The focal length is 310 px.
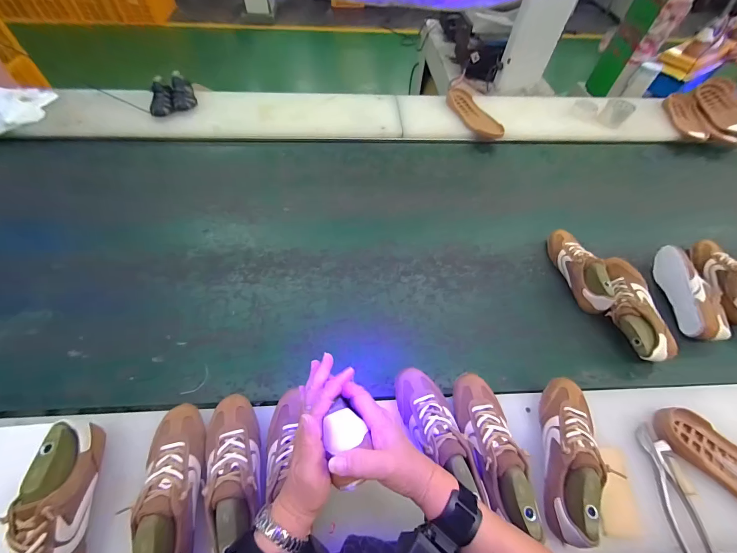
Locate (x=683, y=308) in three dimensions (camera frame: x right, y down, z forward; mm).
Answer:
(745, 75, 733)

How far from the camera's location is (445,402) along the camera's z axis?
55.4 cm

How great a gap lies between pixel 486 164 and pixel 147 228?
1062mm

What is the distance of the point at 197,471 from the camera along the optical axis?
0.473 metres

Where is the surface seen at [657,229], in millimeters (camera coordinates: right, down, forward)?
(968, -157, 1038)

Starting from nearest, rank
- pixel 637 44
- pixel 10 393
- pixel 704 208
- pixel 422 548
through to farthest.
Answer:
pixel 422 548 < pixel 10 393 < pixel 704 208 < pixel 637 44

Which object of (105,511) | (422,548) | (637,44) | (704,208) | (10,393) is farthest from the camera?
(637,44)

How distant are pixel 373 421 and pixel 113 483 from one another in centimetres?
47.6

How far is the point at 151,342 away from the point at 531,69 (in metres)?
1.543

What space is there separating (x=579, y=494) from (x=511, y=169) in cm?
96.0

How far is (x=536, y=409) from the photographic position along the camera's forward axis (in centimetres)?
56.9

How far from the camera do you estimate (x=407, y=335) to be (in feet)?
2.295

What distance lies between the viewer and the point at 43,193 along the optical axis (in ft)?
2.695

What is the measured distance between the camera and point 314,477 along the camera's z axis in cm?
30.1

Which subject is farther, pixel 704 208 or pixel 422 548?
pixel 704 208

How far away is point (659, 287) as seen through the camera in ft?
2.650

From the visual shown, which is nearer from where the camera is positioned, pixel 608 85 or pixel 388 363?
pixel 388 363

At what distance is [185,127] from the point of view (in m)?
1.008

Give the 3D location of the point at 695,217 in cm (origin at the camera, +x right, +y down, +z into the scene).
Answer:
(101.8, -18.4, 96.2)

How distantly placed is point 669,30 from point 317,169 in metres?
1.596

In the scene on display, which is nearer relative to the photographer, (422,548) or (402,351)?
(422,548)

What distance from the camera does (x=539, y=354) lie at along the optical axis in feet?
2.259

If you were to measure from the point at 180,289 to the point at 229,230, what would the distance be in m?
0.201
